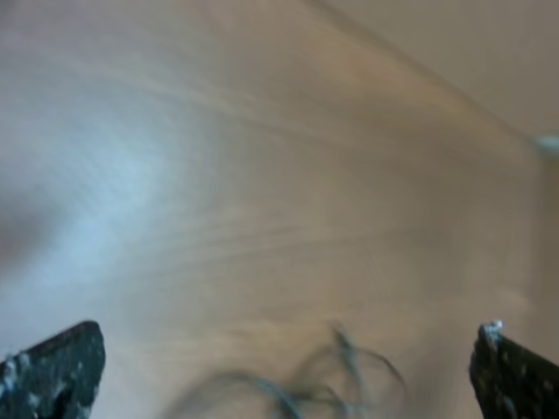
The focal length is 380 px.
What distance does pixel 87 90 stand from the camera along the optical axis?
295 millimetres

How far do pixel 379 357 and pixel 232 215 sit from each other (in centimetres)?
32.9

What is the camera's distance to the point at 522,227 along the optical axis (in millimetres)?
901

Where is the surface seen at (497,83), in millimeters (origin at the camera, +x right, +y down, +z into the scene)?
(377, -218, 636)

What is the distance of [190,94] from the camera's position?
349 mm

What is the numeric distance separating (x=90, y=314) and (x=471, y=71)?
2.063 feet

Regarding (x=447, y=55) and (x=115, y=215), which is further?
(x=447, y=55)

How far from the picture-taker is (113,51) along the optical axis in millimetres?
306

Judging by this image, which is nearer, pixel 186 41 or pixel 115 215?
pixel 115 215

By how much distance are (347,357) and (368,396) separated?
0.08 metres

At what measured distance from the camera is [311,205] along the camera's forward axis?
449 mm

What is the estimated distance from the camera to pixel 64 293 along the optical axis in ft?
0.95

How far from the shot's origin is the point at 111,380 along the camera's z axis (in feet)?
1.02

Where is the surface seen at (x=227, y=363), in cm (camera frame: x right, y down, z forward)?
(-5.2, 15.5, 38.1)

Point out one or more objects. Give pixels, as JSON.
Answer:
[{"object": "cables", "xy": [324, 373]}]

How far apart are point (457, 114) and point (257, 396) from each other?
1.886 ft

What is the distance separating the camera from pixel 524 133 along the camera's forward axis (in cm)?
89.3

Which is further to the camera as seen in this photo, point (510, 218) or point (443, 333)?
point (510, 218)
